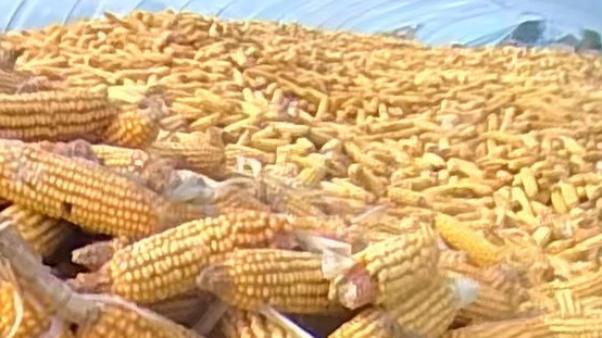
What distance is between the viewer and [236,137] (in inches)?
106.61

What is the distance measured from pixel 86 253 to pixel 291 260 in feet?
0.484

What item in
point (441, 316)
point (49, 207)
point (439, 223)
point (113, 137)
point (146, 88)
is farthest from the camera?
point (146, 88)

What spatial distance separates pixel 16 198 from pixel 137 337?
15.2cm

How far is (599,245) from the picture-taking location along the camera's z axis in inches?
108.80

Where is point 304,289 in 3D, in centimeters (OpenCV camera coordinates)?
(0.3, 8.8, 54.5)

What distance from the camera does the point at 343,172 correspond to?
9.008 ft

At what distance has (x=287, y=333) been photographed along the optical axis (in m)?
0.520

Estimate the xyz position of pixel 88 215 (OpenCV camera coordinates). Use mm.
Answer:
(-159, 35, 552)

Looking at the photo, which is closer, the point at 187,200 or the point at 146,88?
the point at 187,200

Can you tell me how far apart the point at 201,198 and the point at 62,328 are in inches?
7.90

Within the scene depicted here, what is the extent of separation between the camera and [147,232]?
55.1cm

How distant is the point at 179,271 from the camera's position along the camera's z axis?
0.517 metres

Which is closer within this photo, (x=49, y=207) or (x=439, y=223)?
(x=49, y=207)

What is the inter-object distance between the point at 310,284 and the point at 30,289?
19.9 cm

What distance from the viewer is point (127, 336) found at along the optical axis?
47.8 centimetres

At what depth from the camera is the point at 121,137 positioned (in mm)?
679

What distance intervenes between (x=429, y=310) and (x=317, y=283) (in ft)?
0.343

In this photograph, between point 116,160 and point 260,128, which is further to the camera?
point 260,128

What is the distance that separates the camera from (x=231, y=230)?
537mm

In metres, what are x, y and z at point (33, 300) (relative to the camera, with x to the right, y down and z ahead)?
(-0.165, 0.081, 0.454)

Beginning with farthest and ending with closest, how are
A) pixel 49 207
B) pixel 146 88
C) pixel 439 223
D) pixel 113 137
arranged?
1. pixel 146 88
2. pixel 439 223
3. pixel 113 137
4. pixel 49 207

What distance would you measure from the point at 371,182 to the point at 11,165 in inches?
90.36
